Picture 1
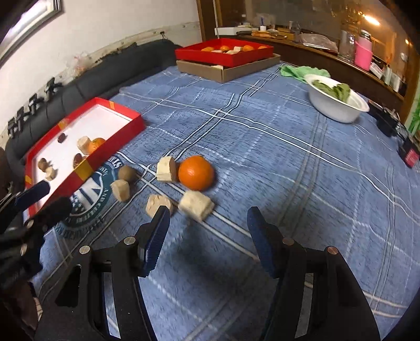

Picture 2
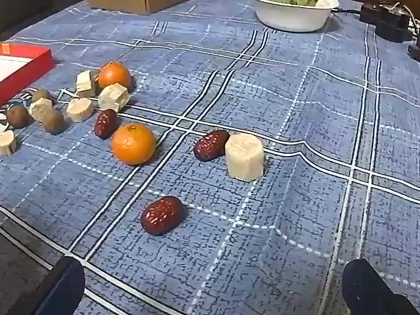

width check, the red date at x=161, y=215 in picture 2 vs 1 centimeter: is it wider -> Yes.
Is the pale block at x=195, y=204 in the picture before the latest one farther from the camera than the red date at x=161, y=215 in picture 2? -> No.
